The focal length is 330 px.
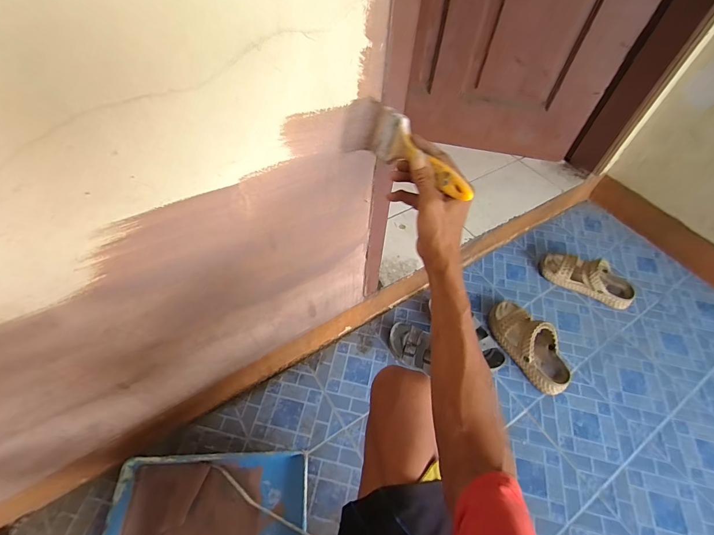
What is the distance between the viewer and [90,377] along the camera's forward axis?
49.9 cm

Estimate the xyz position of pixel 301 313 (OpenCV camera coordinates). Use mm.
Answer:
(-121, 101, 726)

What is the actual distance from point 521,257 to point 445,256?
2.833 ft

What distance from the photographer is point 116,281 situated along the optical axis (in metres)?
0.411

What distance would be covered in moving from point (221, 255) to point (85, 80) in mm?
254

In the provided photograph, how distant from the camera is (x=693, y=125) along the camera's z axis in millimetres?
1039

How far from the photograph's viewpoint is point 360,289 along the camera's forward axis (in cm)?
79.8

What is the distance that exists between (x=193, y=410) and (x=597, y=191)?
1.554m

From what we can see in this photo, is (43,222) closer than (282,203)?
Yes

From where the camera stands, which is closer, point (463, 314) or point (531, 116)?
point (463, 314)

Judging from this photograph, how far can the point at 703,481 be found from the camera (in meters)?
0.779

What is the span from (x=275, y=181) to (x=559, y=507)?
0.879 metres

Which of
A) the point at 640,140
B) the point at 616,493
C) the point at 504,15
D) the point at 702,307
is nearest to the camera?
the point at 616,493

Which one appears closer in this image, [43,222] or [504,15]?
[43,222]

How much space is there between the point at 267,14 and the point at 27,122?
0.220 m

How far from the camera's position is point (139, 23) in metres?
0.262

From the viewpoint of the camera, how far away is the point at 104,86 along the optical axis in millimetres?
276

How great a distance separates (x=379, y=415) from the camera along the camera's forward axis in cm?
51.2

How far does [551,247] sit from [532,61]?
0.581 meters

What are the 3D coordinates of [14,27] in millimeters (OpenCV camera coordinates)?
(-238, -166, 228)

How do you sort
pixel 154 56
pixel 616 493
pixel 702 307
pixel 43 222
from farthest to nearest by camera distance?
pixel 702 307 → pixel 616 493 → pixel 43 222 → pixel 154 56

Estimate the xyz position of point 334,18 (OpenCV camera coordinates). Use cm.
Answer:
(-2.3, -25.0, 33.7)

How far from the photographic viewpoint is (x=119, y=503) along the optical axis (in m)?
0.627
